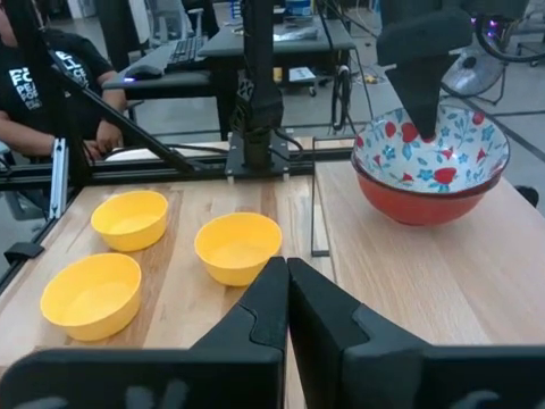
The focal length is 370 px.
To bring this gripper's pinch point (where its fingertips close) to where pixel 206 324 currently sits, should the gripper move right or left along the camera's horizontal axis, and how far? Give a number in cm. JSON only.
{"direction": "left", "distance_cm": 8.5}

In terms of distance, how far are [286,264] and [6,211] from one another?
2751 mm

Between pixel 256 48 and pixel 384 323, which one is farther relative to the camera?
pixel 256 48

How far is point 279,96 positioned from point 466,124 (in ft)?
1.20

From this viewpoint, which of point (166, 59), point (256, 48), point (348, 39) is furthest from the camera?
point (166, 59)

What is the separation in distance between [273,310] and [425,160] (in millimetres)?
337

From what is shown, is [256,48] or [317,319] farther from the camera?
[256,48]

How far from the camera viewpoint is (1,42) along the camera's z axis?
1.16 m

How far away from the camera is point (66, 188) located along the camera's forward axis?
682 mm

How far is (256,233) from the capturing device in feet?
1.77

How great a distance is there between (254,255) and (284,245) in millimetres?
55

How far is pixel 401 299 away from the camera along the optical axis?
0.28 m

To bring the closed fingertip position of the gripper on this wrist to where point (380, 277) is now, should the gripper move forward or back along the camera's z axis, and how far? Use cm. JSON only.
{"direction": "forward", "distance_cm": 18.8}

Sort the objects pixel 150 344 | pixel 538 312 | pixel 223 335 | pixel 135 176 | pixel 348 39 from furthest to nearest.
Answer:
pixel 348 39, pixel 135 176, pixel 150 344, pixel 538 312, pixel 223 335

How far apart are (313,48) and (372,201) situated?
85.3 centimetres

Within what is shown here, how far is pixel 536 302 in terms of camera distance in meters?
0.27

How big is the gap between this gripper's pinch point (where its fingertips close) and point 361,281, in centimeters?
20.2

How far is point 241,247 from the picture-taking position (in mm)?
539

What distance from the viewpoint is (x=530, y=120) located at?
2.98 metres

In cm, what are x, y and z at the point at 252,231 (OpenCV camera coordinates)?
(-3.0, 3.9, 54.1)

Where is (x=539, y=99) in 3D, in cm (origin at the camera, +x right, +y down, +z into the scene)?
(230.8, -90.9, 332.1)

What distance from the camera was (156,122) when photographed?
9.990 ft

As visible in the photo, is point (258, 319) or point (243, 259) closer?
point (258, 319)

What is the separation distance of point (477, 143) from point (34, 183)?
0.78 metres

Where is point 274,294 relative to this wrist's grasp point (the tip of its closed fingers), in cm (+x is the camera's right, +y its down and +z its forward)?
(-0.4, 0.0, -3.1)

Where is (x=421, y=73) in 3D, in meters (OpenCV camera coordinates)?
(0.128, -0.113, 0.326)

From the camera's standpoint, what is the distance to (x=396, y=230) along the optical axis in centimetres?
34.3
